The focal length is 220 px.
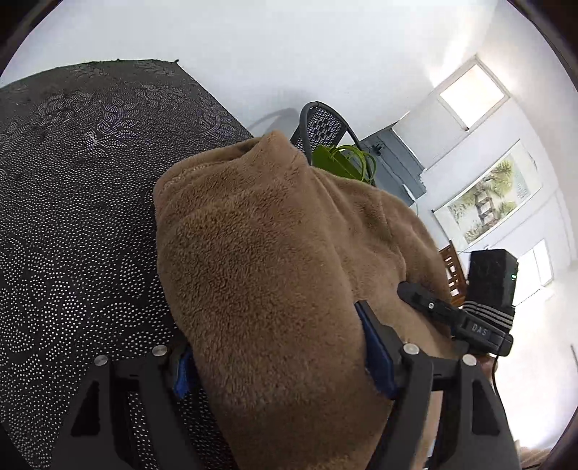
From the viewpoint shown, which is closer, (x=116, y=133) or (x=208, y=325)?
(x=208, y=325)

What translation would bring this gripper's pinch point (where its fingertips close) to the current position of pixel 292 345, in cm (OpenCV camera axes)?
(0.3, 0.0, -5.7)

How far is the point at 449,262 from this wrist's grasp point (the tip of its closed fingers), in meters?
1.600

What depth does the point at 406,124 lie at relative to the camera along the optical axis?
6.247 feet

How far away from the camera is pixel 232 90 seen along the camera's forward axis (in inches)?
21.64

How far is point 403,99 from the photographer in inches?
53.78

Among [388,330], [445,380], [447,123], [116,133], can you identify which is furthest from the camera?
[447,123]

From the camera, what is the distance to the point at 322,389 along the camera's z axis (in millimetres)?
69

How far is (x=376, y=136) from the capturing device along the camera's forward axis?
6.410ft

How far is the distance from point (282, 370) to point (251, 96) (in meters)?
0.776

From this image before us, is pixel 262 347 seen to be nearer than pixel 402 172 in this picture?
Yes

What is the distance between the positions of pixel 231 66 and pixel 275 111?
1.063 ft

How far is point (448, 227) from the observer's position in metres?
1.954

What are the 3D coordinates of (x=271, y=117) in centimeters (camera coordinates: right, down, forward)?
(-5.1, -51.4, 78.7)

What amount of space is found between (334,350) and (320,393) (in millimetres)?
17

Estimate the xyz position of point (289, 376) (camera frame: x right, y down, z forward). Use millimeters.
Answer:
(2, 45, 69)

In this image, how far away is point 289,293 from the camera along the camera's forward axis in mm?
81

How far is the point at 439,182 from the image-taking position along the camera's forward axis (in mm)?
1880

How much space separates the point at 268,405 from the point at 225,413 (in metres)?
0.018

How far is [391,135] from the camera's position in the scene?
1.973m

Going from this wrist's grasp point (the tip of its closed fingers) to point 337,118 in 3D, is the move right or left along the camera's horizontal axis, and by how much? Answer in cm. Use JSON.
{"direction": "right", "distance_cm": 22.9}

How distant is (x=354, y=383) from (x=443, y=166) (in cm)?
254.8

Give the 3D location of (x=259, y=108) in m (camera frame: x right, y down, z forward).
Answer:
(-0.089, -0.498, 0.696)

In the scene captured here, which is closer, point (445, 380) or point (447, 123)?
point (445, 380)

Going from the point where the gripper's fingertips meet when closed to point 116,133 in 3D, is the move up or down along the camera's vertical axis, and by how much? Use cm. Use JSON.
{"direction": "up", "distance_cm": 15.9}

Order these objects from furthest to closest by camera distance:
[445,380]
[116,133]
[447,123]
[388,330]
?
[447,123]
[116,133]
[388,330]
[445,380]
